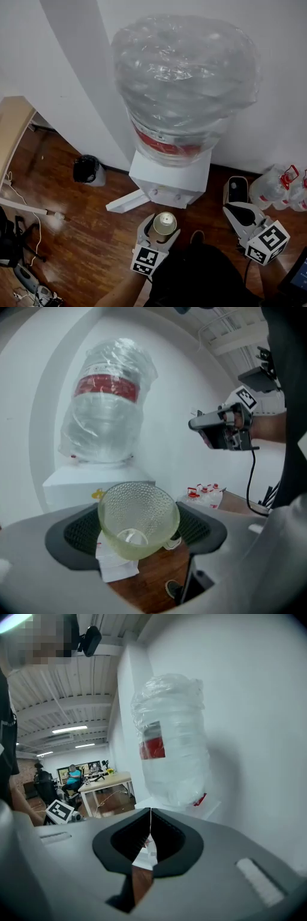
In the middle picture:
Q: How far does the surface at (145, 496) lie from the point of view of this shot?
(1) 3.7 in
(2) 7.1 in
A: (1)
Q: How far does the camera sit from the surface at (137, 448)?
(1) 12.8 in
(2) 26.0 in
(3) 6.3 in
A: (2)
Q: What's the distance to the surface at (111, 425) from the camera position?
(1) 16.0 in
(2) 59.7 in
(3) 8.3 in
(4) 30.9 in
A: (3)
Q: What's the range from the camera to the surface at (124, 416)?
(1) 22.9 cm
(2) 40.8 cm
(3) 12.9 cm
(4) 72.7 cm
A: (1)
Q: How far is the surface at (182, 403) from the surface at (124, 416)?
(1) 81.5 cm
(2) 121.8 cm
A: (1)
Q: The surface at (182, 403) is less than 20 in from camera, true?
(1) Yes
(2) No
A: (2)
